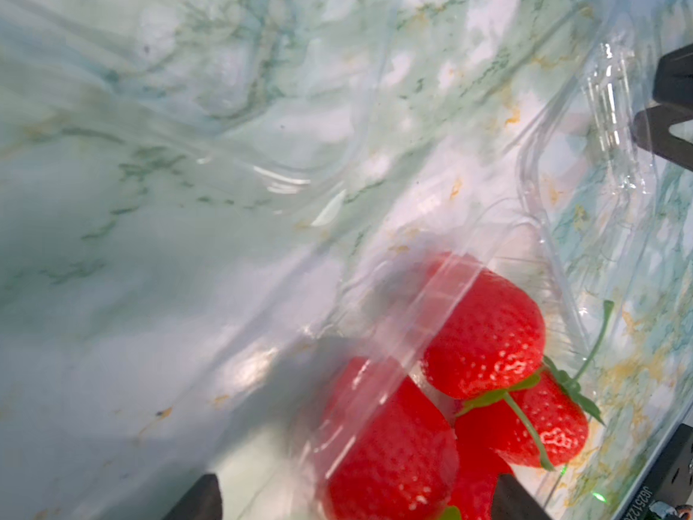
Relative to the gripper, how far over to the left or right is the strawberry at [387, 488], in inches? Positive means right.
+0.4

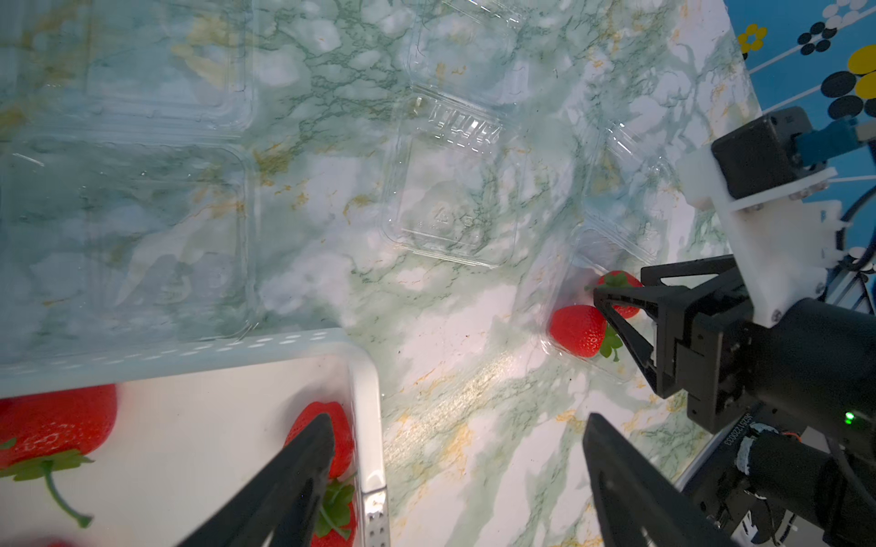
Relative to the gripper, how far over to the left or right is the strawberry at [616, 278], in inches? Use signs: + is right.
+5.7

